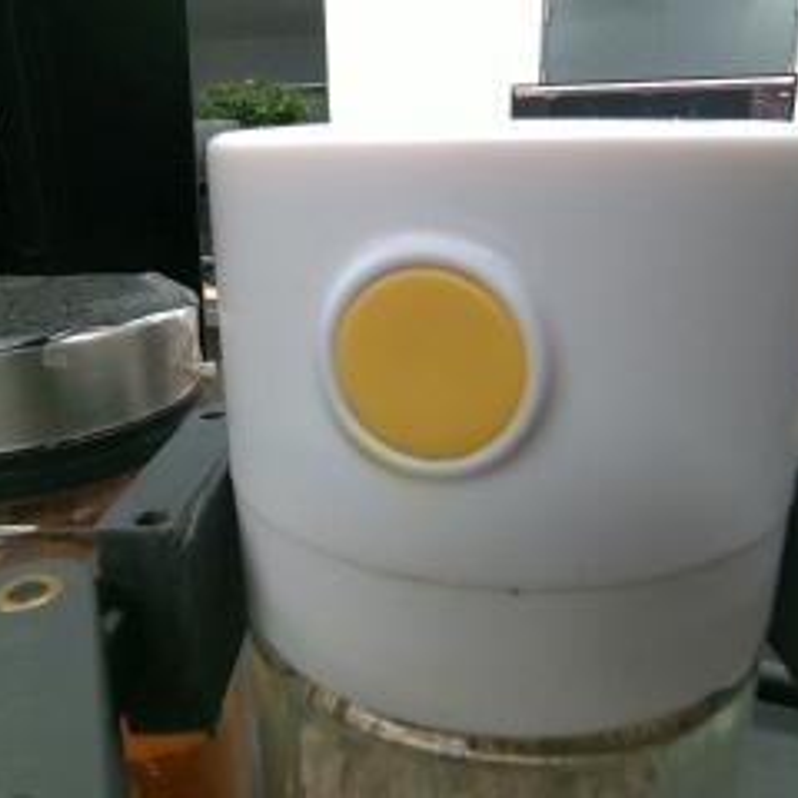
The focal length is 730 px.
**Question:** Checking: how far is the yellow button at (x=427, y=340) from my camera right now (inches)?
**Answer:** 2.3

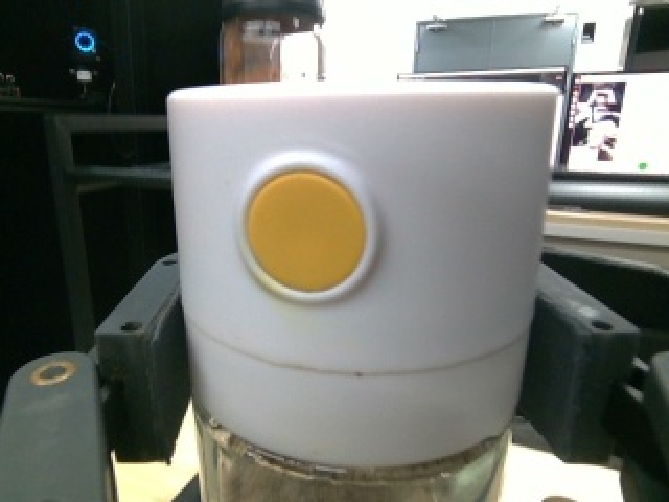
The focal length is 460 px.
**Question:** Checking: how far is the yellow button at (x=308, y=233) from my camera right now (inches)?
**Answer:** 2.3

